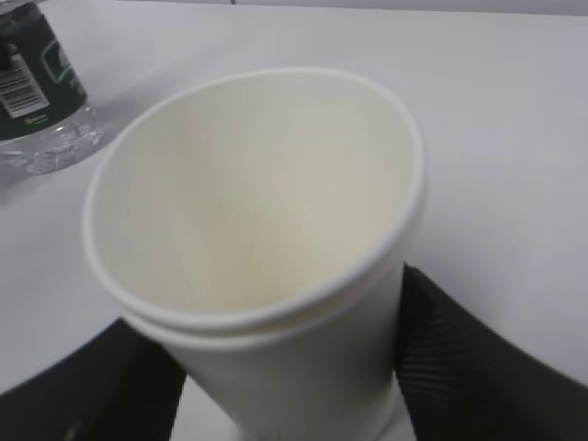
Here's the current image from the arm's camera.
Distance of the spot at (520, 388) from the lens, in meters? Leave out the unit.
0.068
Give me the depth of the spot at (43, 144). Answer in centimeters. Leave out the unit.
27.5
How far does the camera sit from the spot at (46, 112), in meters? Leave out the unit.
0.266
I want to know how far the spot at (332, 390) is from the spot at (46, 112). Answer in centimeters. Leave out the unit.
24.8
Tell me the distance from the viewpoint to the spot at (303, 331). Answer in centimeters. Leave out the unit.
7.2
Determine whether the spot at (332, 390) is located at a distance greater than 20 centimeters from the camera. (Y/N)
N
